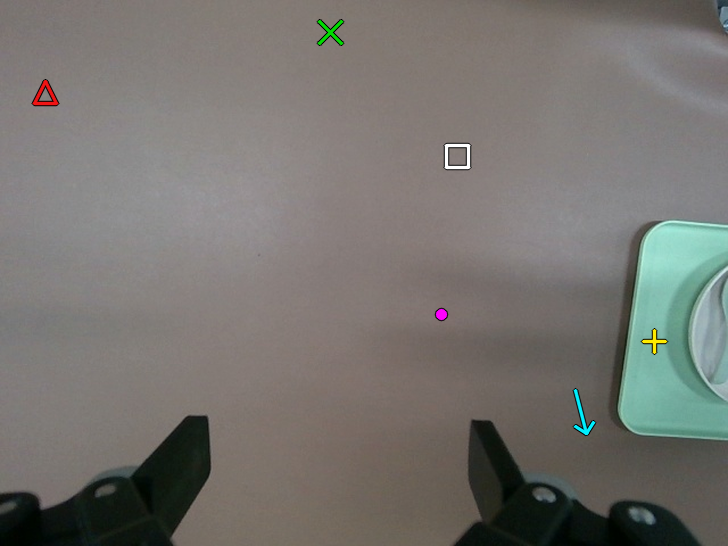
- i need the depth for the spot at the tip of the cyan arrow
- 55.0cm.
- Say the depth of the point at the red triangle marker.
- 49.0cm.
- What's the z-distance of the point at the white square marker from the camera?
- 51.6cm.
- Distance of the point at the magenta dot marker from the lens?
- 53.0cm.
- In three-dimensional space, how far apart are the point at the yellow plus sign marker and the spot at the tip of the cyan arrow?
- 14.1cm.
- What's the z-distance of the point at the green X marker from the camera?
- 49.8cm.
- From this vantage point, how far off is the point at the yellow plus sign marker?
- 53.9cm.
